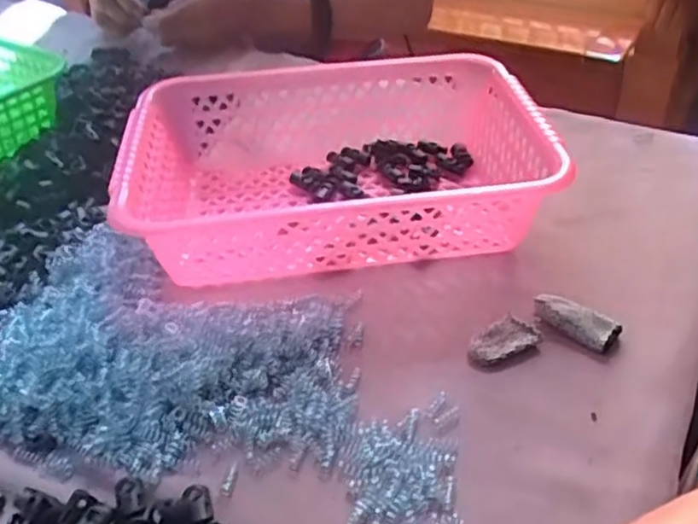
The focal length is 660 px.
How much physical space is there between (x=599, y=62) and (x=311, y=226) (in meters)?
1.185

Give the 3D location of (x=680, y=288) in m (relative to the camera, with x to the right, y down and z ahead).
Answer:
(0.233, 0.019, 0.461)

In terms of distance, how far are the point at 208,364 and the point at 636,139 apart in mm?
442

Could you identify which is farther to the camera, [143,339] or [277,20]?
[277,20]

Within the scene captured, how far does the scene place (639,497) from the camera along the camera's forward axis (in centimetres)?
33.0

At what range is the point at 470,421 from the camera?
37.0cm

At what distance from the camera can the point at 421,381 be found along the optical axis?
1.320ft

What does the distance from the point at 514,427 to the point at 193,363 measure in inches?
7.39

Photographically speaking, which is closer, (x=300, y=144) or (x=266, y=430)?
(x=266, y=430)

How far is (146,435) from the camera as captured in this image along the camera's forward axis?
1.204ft

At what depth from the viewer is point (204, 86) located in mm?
571

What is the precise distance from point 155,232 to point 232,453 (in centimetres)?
14.9

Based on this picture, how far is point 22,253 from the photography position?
0.494 metres

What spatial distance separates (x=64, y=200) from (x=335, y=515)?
36.9 cm

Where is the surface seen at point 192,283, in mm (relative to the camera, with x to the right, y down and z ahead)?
(-112, 16, 468)

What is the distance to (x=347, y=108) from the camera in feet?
1.947

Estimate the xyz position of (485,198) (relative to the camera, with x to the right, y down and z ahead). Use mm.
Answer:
(89, -41, 427)

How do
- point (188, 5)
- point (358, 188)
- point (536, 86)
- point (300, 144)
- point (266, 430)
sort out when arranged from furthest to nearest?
1. point (536, 86)
2. point (188, 5)
3. point (300, 144)
4. point (358, 188)
5. point (266, 430)

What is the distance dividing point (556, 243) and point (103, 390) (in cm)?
33.7

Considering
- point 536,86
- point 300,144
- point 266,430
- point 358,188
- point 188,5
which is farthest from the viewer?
point 536,86

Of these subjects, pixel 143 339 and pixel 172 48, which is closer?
pixel 143 339

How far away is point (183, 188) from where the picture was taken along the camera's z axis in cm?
55.1

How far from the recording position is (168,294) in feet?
1.547
